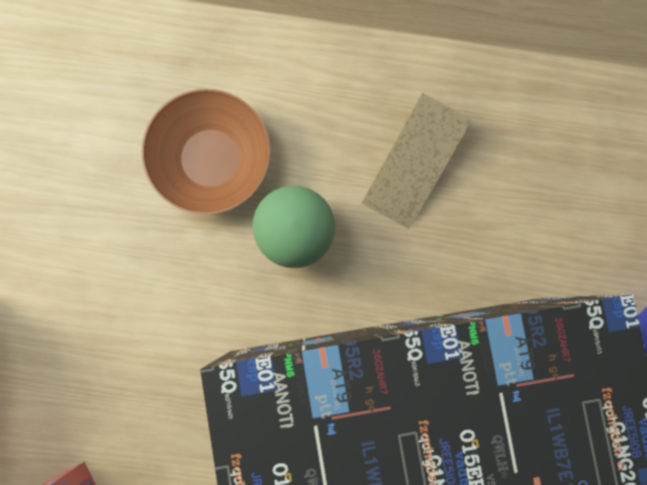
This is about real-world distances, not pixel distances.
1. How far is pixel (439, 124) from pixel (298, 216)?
approx. 12.7 centimeters
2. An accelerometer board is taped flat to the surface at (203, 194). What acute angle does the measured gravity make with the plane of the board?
approx. 50 degrees
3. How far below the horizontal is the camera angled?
approx. 84 degrees
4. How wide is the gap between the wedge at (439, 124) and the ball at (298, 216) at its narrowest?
approx. 3.2 centimeters
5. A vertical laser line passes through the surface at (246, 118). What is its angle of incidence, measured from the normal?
approx. 48 degrees
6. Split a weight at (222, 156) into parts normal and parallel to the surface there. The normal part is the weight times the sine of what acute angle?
approx. 90 degrees
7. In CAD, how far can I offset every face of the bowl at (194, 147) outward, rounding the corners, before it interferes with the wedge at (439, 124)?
approx. 7.5 centimeters
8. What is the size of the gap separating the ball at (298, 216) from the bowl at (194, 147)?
approx. 0.9 centimeters
